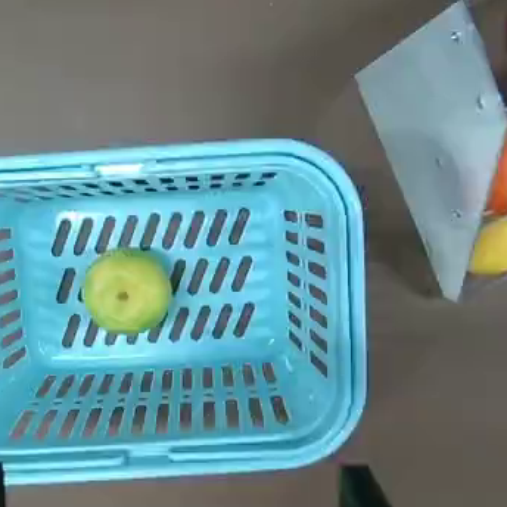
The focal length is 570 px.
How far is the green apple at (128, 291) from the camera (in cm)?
51.1
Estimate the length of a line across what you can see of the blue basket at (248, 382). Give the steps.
Physical span ≈ 23.0 cm
Edges: (120, 151), (141, 476)
Span in the image = √((141 − 120)² + (476 − 151)²) = 326 px
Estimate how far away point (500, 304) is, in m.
0.579
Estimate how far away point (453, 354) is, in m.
0.587
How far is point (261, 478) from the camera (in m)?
0.609
